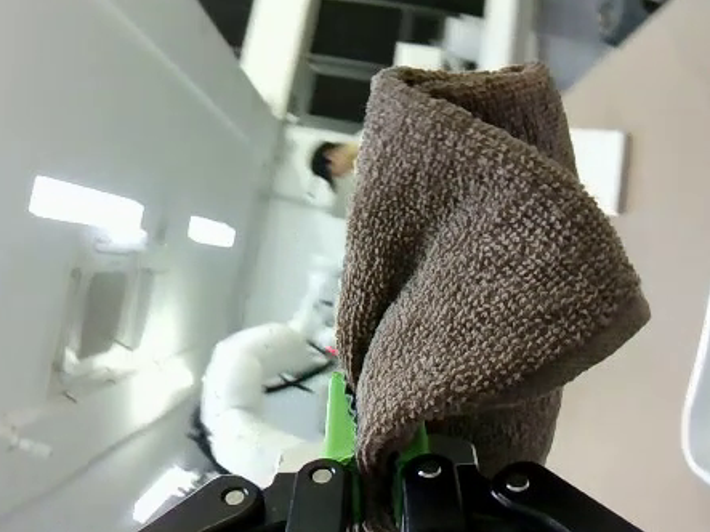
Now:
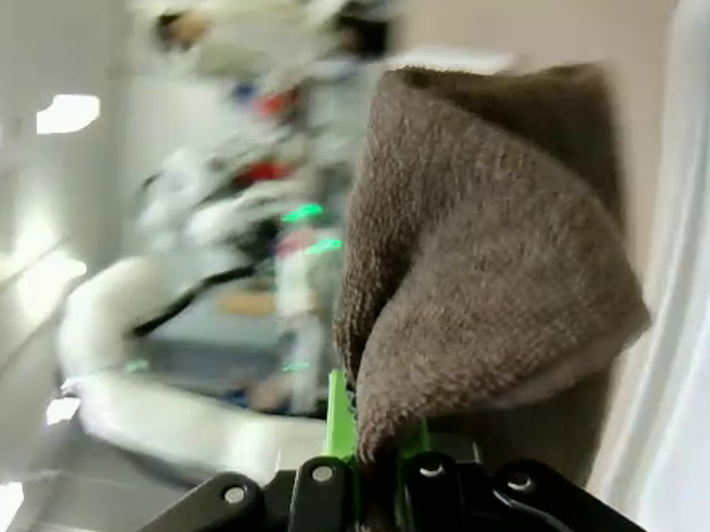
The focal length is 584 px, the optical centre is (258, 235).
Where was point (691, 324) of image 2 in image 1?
out of view
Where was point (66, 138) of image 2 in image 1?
[203, 252]
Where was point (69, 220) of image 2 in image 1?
[195, 330]
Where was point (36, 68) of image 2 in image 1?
[184, 179]
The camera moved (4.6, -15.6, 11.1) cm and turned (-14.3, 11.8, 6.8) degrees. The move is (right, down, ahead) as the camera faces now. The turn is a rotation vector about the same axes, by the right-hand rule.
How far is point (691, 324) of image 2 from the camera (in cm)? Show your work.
In image 1: out of view, so can't triangulate
Depth ≈ 26.2 cm
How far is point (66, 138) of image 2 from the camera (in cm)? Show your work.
In image 1: (203, 252)
Lens distortion: too large to triangulate
Depth ≈ 440.7 cm
